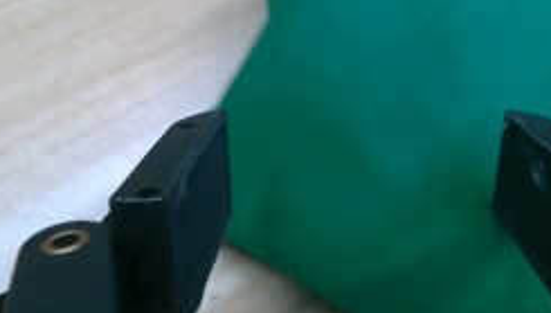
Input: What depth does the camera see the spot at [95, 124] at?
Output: Roughly 15.2 centimetres from the viewpoint.
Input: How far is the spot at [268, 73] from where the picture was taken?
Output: The depth is 14.8 centimetres.
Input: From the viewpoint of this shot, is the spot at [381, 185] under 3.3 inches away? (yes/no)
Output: no
